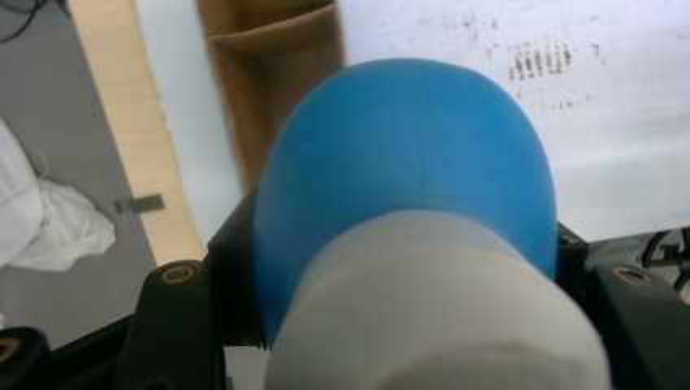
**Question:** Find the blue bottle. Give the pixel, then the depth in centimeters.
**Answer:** <406, 163>, 7.7 centimetres

